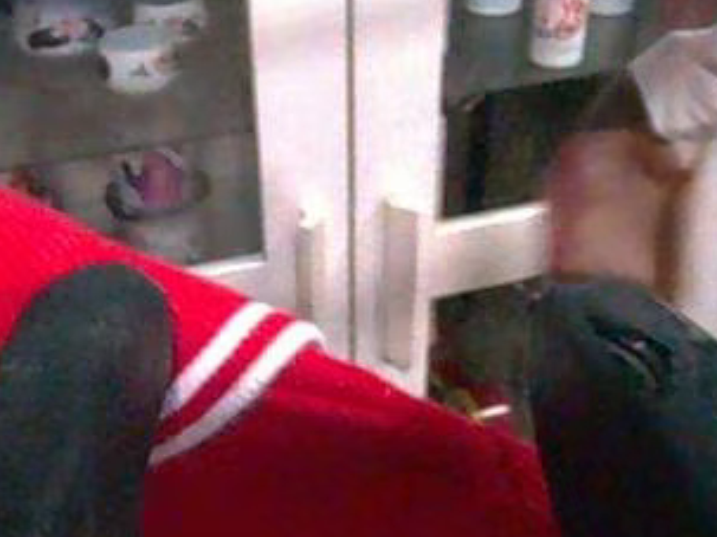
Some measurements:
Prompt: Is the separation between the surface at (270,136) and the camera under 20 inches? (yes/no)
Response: No

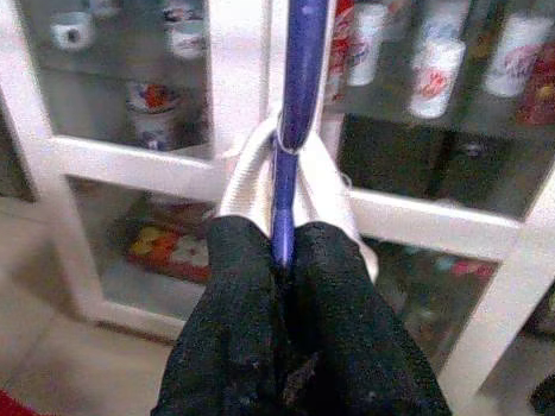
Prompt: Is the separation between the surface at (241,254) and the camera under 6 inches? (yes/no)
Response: Yes

